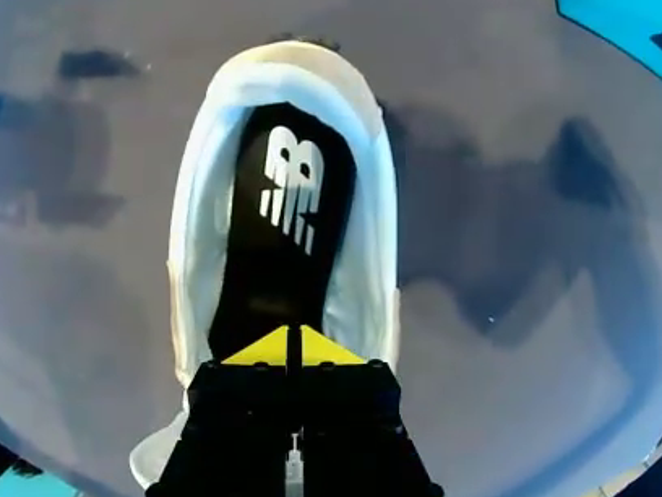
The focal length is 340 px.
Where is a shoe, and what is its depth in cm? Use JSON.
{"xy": [284, 210], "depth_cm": 16.6}
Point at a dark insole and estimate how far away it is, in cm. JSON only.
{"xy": [296, 164], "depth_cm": 16.2}
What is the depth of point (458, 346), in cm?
22.0
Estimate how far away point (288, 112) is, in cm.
15.8
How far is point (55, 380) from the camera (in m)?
0.249
